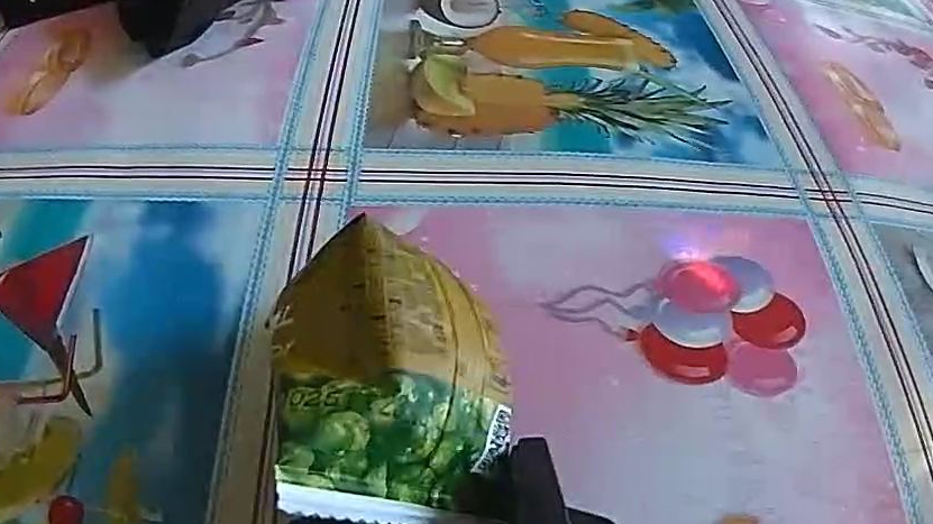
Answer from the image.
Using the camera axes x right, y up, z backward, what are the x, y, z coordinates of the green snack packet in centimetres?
(-0.8, -1.4, -9.8)

